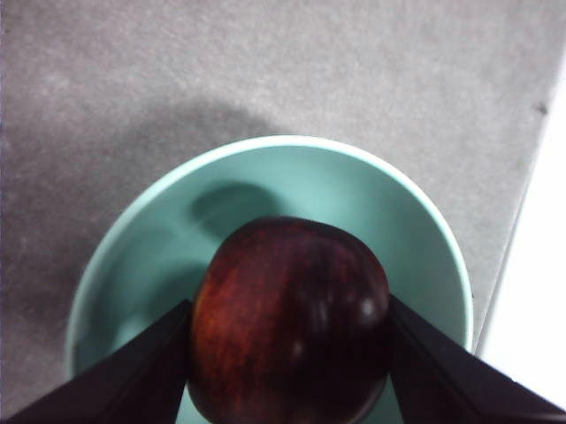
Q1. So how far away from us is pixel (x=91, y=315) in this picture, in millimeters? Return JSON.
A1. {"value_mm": 107}

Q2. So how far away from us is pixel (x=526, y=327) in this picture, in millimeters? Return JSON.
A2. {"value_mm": 211}

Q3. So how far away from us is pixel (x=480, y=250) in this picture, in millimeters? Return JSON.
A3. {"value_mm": 201}

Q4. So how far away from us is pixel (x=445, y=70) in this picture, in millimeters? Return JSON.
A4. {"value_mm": 194}

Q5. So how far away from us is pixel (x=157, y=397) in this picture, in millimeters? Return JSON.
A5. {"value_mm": 87}

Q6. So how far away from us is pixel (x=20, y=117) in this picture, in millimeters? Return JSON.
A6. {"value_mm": 147}

